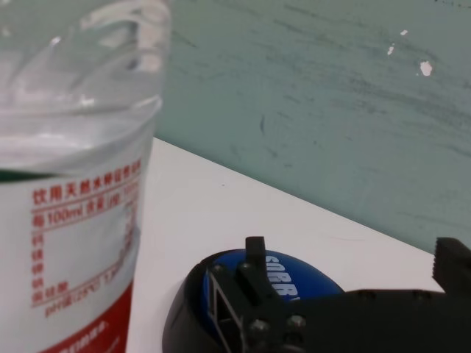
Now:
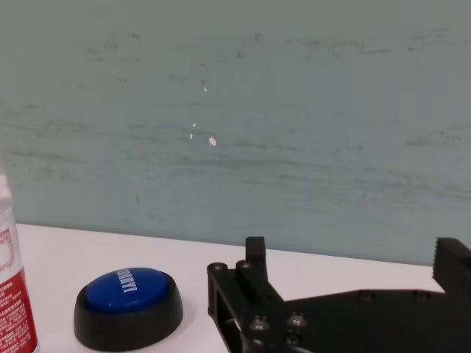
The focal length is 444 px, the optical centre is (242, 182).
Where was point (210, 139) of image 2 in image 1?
[423, 64]
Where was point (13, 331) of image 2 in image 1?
out of view
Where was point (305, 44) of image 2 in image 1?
out of view
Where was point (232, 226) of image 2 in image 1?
[400, 210]
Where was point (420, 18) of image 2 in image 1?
out of view
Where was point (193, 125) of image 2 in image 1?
[403, 33]
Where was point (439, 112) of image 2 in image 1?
out of view
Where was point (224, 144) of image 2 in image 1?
[445, 78]
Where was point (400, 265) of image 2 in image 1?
out of view
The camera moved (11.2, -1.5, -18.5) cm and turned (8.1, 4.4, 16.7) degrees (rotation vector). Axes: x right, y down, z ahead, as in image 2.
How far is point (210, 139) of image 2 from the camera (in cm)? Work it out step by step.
Match in image 1: (423, 64)
Lens distortion: small
Without the rotation = (423, 64) rotated by (-8.1, -4.4, -16.7) degrees = (350, 91)
Disparity in x = 350 - 210 = 140 px
Pixels from centre = 350 - 242 = 108 px
Depth = (focal length * move right - pixels from centre * move ahead) / disparity = (444 * 11.2 - 108 * (-18.5)) / 140 = (4972.8 - (-1998)) / 140 = 6970.8 / 140 = 49.8 cm
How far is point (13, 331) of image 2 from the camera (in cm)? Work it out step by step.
Match in image 1: out of view, so can't triangulate
Estimated depth ~ 26.2 cm
